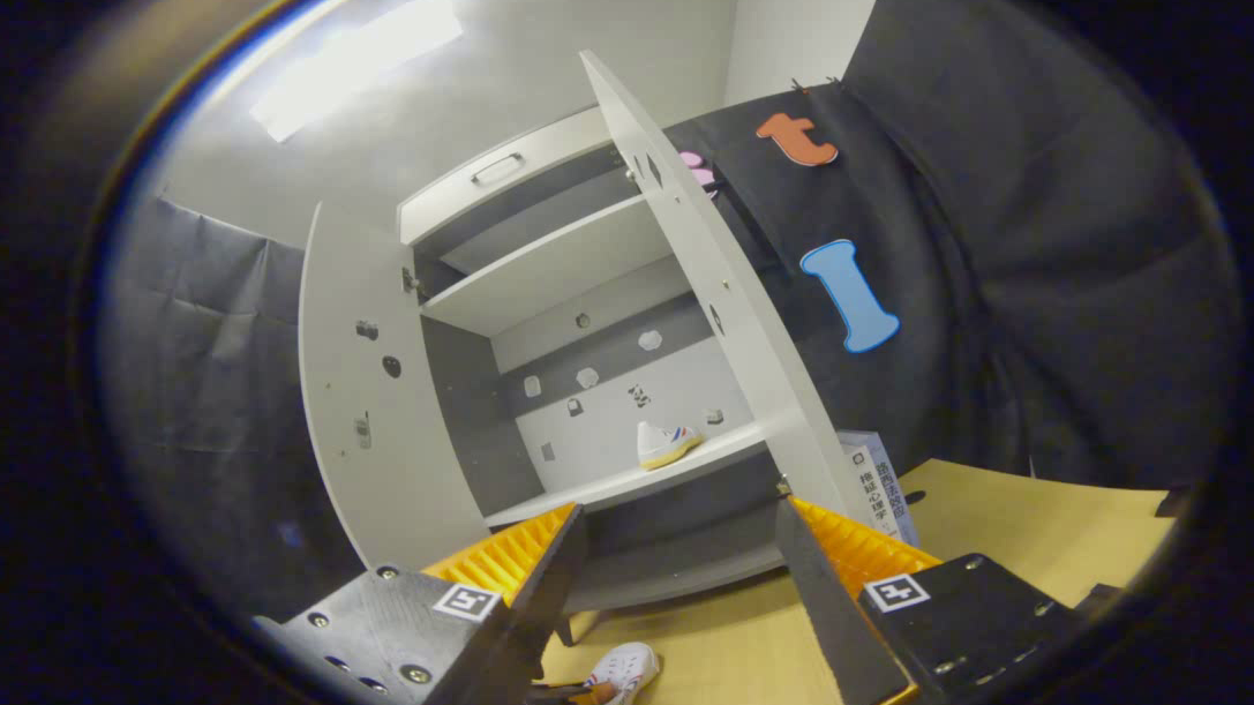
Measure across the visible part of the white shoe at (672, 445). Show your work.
Actual size ~ 8.6 cm
Edges: (638, 445), (695, 445)
Apparent size = 695 - 638 = 57 px
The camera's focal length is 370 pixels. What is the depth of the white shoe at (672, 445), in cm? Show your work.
Distance from the camera = focal length * actual size / apparent size = 370 * 8.6 / 57 = 55.8 cm
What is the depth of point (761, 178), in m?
0.931
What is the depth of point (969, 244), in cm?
75.2
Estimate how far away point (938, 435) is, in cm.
78.8
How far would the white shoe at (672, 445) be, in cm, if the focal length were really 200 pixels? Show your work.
Distance from the camera = focal length * actual size / apparent size = 200 * 8.6 / 57 = 30.2 cm
